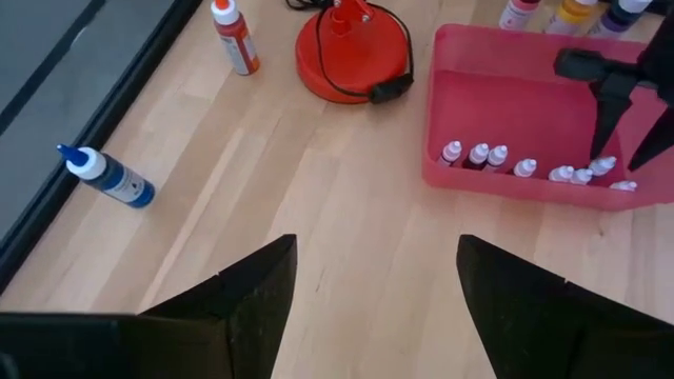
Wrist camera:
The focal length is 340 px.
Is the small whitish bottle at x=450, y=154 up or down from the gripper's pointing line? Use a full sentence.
In the tool frame, the vertical direction toward the small whitish bottle at x=450, y=154 is down.
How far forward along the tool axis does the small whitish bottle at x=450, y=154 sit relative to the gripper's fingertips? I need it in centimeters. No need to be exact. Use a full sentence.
The gripper's remaining advance to be level with the small whitish bottle at x=450, y=154 is 27 cm.
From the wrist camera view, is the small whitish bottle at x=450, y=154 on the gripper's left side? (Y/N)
N
